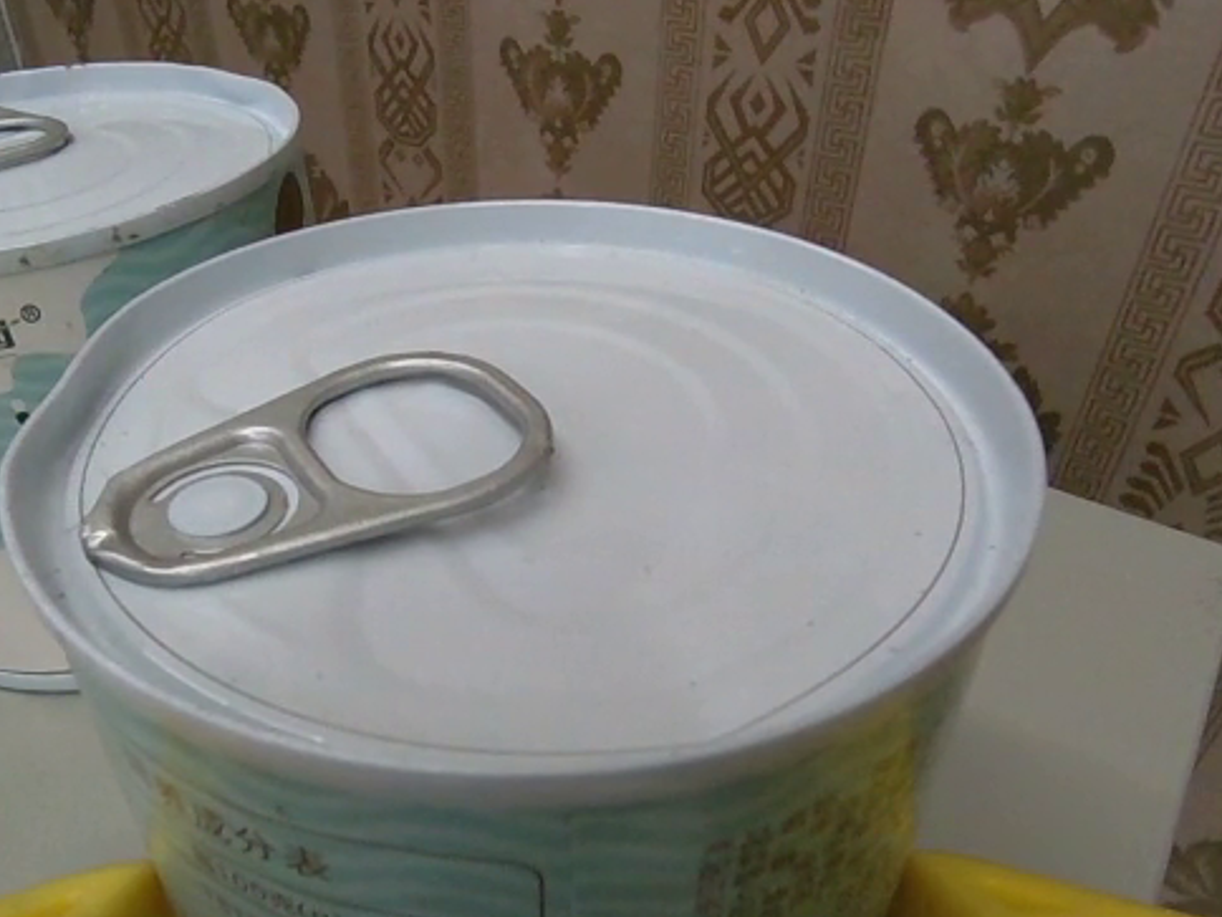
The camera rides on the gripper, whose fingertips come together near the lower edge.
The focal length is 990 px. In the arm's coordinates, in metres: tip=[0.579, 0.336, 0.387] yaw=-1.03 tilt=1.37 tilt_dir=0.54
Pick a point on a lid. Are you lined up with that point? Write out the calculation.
Lid: pixel (788, 498)
Where the gripper would land if lowered vertically: (529, 905)
Error right in the image ≈ 0.017 m
Error up in the image ≈ 0.000 m
Image right, in the arm's axes = (cos(yaw), sin(yaw)) = (cos(-1.03), sin(-1.03)) = (0.515, -0.857)
Image up, in the arm's axes = (-sin(yaw), cos(yaw)) = (0.857, 0.515)
Move = error right · image right + error up · image up = 0.017 · (0.515, -0.857) + 0.000 · (0.857, 0.515) = (0.009, -0.015) m
New position = tip + move = (0.579, 0.336) + (0.009, -0.015) = (0.588, 0.321) m
Length of the move = √(0.009² + (-0.015)²) = 0.017 m
Lined up (within 0.02 m)? 0.017 < 0.02, so yes
